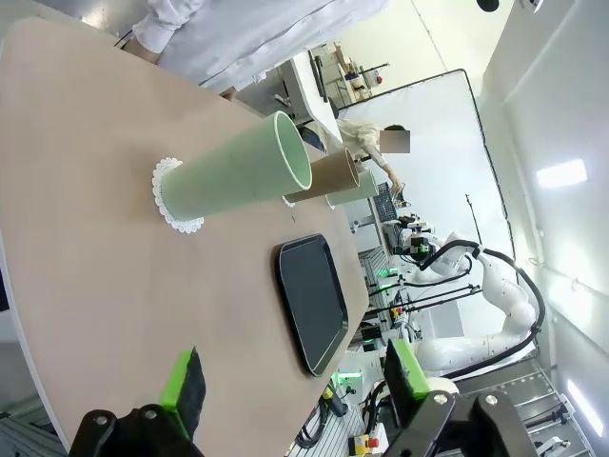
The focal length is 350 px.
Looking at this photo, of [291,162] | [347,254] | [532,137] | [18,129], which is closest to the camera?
[18,129]

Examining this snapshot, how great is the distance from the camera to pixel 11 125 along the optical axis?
0.207m

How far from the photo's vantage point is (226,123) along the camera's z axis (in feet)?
2.034

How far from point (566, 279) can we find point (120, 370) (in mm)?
4109

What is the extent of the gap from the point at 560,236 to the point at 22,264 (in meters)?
4.074

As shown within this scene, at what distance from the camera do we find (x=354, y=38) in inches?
138.03

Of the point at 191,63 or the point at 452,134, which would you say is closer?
the point at 191,63

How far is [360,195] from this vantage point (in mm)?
1067

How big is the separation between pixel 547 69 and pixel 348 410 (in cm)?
336.1

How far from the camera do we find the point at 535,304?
915mm

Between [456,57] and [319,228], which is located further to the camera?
[456,57]

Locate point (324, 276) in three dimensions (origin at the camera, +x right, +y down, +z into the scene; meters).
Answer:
(0.070, 0.106, 0.893)

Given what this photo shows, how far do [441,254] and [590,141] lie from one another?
7.966ft

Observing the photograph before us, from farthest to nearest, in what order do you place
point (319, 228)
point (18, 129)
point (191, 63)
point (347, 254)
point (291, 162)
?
point (347, 254) → point (319, 228) → point (191, 63) → point (291, 162) → point (18, 129)

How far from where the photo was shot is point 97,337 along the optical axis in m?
0.249

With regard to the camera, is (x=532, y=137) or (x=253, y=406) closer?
(x=253, y=406)

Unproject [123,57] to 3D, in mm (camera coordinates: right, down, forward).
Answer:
(-228, -232, 368)

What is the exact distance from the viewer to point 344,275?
112.2 centimetres

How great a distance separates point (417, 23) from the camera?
3.296 metres

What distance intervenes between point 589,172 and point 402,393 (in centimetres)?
339.9

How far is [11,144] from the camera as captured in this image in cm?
20.6

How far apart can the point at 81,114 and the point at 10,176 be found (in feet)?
0.380

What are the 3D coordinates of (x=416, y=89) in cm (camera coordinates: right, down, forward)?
(121.2, -149.5, 318.8)
